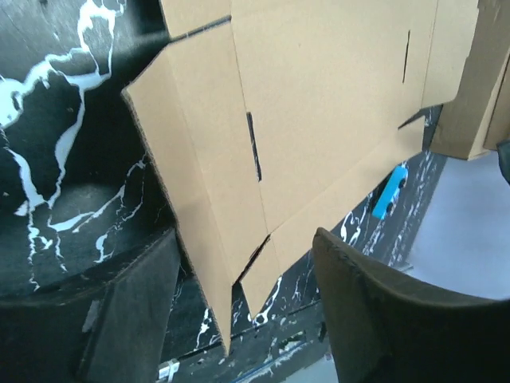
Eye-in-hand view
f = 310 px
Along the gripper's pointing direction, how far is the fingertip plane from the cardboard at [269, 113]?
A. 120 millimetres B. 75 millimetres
A.
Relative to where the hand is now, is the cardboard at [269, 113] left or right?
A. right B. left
A.
